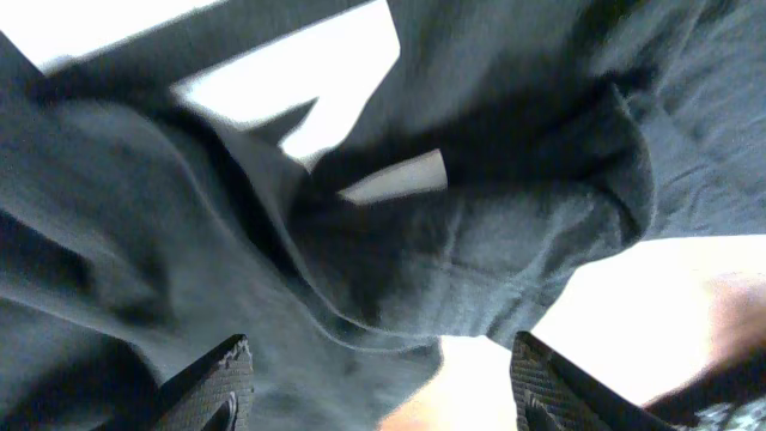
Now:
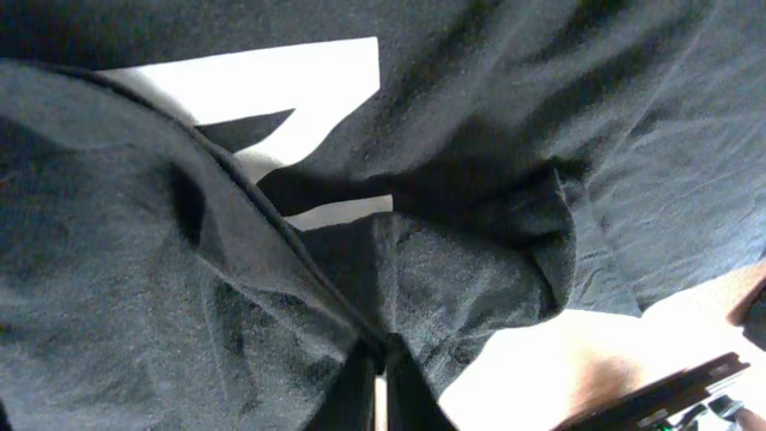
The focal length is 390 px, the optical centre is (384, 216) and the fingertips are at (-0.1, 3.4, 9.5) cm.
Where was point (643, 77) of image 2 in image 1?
out of view
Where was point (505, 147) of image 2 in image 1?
[549, 74]
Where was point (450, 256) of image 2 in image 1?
[518, 212]
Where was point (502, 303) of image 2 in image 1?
[579, 239]
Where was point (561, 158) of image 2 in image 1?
[619, 70]
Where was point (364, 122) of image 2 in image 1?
[394, 86]
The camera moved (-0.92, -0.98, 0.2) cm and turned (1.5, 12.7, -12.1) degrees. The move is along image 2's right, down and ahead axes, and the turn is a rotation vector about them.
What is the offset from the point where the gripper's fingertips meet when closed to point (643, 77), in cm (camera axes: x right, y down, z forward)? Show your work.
Same point in image 1: out of view, so can't triangulate
Depth ~ 13.6 cm
Right of the camera ~ 9.2 cm
Down from the camera ~ -4.9 cm
From the fingertips = (right, down, depth) - fingertips = (9.2, -4.9, 13.6) - (-0.1, 3.4, 9.5) = (9.3, -8.3, 4.1) cm
Between the fingers? no
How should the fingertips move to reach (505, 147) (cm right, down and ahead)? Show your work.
Same point in image 1: (549, 74)
Lens distortion: small
Without the rotation = (549, 74) rotated by (-1.5, -12.7, 12.1) degrees = (476, 121)
Disparity in x = 476 - 505 = -29 px
Pixels from centre = 476 - 384 = 92 px
Depth = (focal length * move right - pixels from centre * move ahead) / disparity = (390 * (-0.92) - 92 * 0.2) / (-29) = (-358.8 - 18.4) / (-29) = -377.2 / (-29) = 13.0 cm
Right of the camera = (x - centre x) * depth / focal length = (505 - 384) * 13.0 / 390 = 4.0 cm
Down from the camera = (y - centre y) * depth / focal length = (147 - 216) * 13.0 / 390 = -2.3 cm
From the fingertips = (right, down, depth) - fingertips = (4.0, -2.3, 13.0) - (-0.1, 3.4, 9.5) = (4.1, -5.7, 3.5) cm
Between the fingers? no
